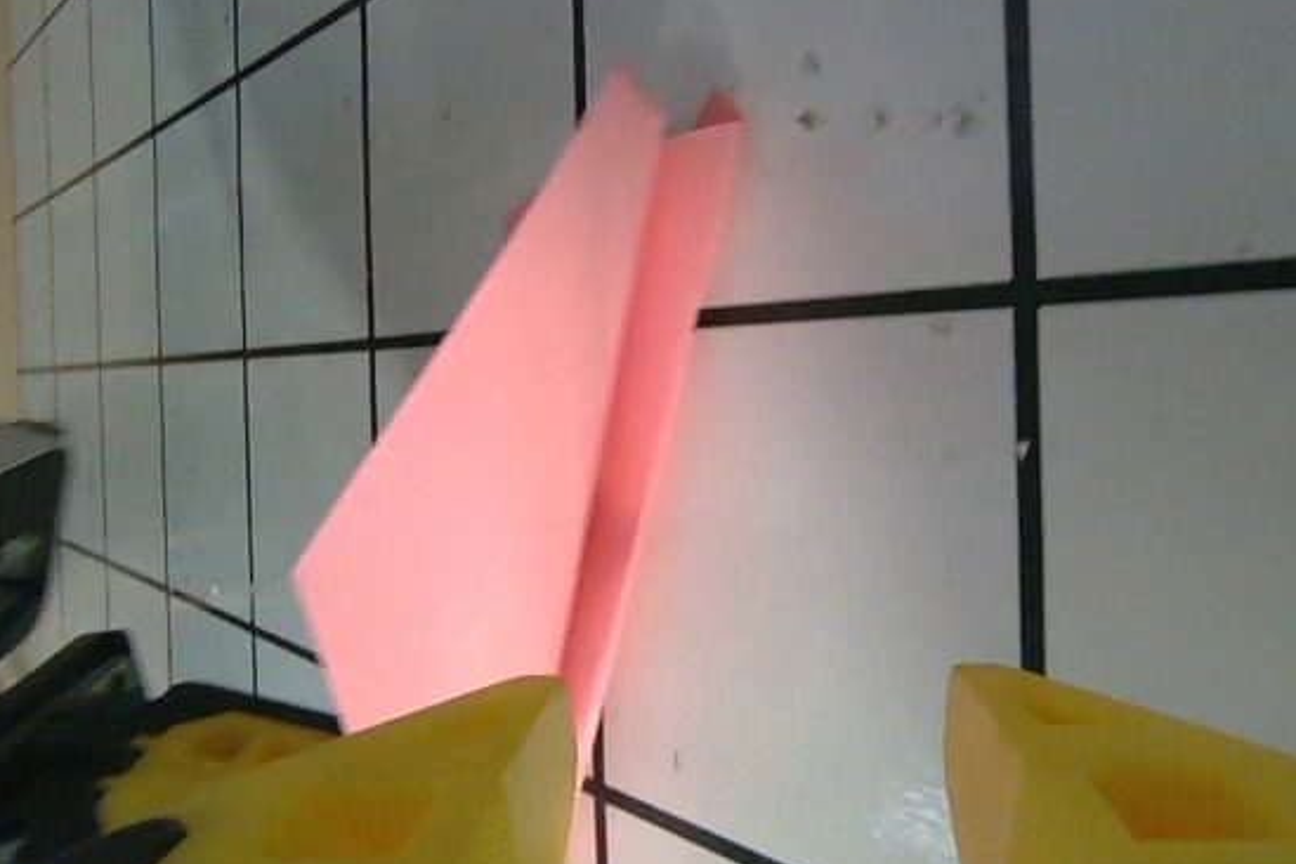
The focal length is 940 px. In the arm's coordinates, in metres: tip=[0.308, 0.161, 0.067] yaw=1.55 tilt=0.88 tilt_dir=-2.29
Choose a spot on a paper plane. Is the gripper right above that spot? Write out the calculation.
Paper plane: pixel (546, 437)
Going straight down, the gripper lands at: (1019, 625)
Error right in the image: about -0.080 m
Error up in the image: about 0.029 m
Image right, in the arm's axes = (cos(yaw), sin(yaw)) = (cos(1.55), sin(1.55)) = (0.021, 1.000)
Image up, in the arm's axes = (-sin(yaw), cos(yaw)) = (-1.000, 0.021)
Move = error right * image right + error up * image up = -0.080 * (0.021, 1.000) + 0.029 * (-1.000, 0.021) = (-0.031, -0.079) m
Goal = tip + move = (0.308, 0.161) + (-0.031, -0.079) = (0.277, 0.082) m
Distance to move = sqrt((-0.031)^2 + (-0.079)^2) = 0.085 m
Lined up (within 0.02 m)? 0.085 >= 0.02, so no
